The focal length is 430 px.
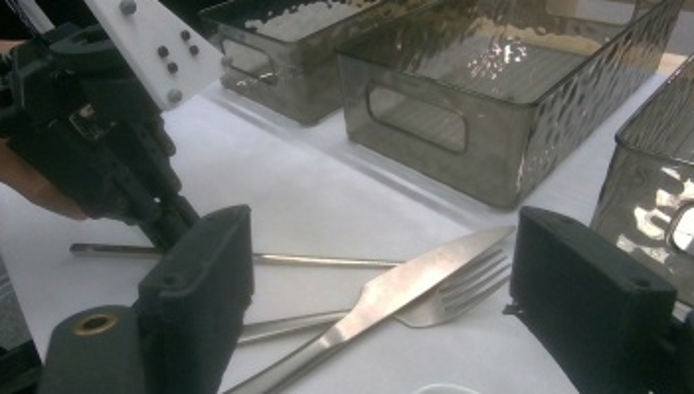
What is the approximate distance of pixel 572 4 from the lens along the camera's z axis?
1.383ft

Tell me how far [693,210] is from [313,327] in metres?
0.19

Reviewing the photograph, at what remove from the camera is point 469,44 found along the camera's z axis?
434 millimetres

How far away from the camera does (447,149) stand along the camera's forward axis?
0.28 meters

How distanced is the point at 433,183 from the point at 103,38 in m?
0.21

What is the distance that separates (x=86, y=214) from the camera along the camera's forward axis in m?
0.22

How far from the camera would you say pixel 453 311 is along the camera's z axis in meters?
0.22

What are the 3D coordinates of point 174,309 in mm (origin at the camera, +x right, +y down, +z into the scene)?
(-26, 17, 63)

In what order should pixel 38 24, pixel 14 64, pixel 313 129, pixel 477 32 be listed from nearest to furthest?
pixel 14 64 < pixel 38 24 < pixel 313 129 < pixel 477 32

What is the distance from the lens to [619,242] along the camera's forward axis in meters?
0.22

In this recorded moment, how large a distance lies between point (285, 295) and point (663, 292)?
0.654 ft

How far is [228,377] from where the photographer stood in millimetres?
208

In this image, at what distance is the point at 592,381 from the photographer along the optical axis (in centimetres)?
7.7

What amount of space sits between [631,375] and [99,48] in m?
0.20

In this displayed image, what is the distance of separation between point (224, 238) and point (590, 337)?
0.07 meters

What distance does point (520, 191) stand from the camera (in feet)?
0.88

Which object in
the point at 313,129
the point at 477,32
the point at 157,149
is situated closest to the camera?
the point at 157,149

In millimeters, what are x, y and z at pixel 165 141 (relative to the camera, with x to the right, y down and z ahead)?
(-107, -33, 253)

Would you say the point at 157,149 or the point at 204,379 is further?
the point at 157,149

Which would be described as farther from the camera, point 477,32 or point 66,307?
point 477,32

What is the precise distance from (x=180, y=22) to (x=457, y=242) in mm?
185

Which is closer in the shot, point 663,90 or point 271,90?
point 663,90

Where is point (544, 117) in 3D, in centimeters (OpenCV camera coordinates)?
(11.1, -4.4, 24.3)
